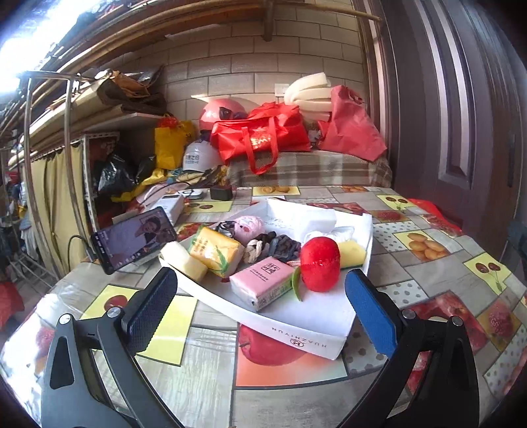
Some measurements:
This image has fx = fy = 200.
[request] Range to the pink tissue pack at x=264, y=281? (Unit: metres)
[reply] 0.221 m
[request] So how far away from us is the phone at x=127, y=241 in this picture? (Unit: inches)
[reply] 11.2 in
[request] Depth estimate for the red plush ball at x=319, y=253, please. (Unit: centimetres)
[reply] 21.5 cm
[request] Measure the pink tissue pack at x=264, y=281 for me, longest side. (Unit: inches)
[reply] 2.8 in
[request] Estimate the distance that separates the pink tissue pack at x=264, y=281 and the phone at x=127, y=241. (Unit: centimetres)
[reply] 23.7 cm
